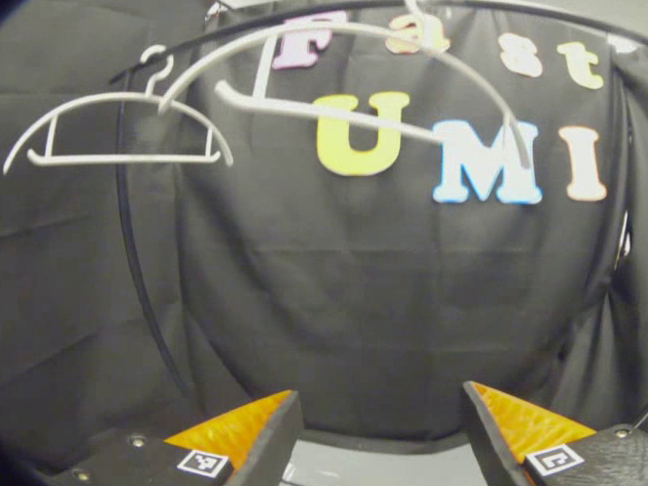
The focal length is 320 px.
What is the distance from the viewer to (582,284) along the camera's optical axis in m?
0.856

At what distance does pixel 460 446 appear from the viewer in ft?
3.053

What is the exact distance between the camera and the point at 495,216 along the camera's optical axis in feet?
2.790

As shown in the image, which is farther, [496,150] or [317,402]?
[317,402]

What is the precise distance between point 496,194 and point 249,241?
825mm

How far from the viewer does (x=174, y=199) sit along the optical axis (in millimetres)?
1031

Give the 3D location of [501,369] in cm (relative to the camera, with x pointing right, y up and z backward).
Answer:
(63.2, -53.8, -92.4)

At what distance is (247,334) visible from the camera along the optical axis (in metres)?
1.099

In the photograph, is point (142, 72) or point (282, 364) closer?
point (142, 72)

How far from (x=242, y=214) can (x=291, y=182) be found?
0.680ft

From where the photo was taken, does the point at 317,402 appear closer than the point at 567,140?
No

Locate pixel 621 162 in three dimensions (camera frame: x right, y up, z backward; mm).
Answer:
(1071, 342, -718)

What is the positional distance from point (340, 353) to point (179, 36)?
4.878 feet

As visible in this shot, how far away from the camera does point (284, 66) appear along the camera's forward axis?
94.7cm

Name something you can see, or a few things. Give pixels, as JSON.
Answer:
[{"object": "black rail", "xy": [536, 10]}]

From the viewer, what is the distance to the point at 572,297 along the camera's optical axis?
85.9 cm

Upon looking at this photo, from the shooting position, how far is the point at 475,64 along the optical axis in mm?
784

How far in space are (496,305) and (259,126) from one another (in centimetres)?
103.7
